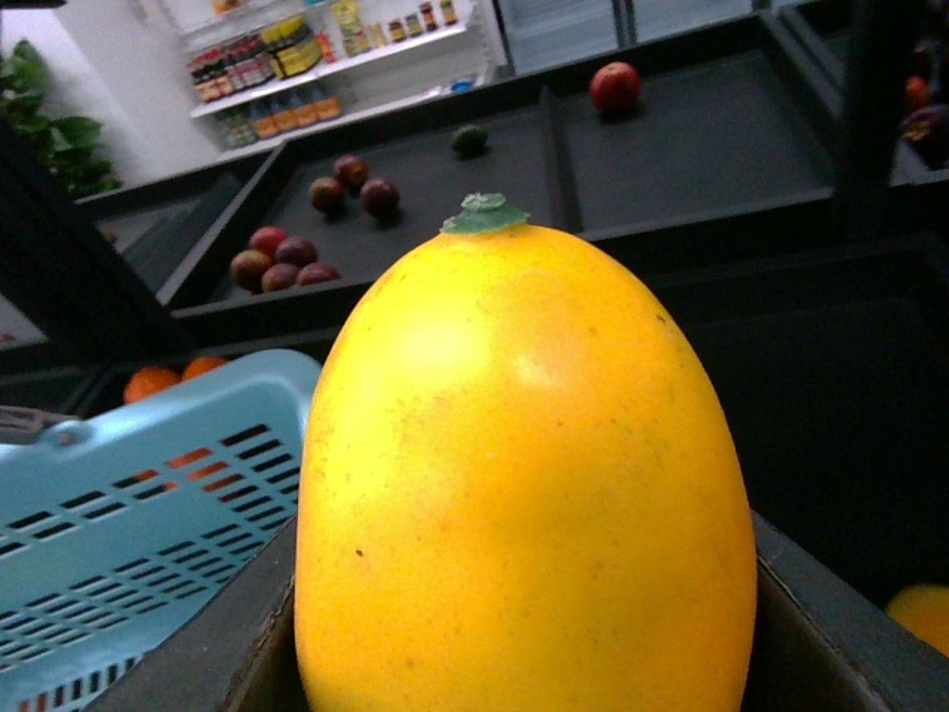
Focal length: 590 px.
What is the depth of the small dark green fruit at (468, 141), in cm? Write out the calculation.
Actual span ≈ 8.4 cm
Edge pixels: (451, 146), (488, 137)
Span in the image = sqrt((488 - 451)^2 + (146 - 137)^2) = 38 px
Distance = focal length * actual span / span in the image = 590 * 8.4 / 38 = 130.4 cm
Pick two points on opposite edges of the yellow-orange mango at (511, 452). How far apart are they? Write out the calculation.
Actual span ≈ 5.3 cm
Edge pixels: (303, 452), (734, 452)
Span in the image = 734 - 303 = 431 px
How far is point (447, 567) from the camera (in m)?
0.060
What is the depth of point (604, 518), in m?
0.061
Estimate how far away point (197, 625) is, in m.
0.061
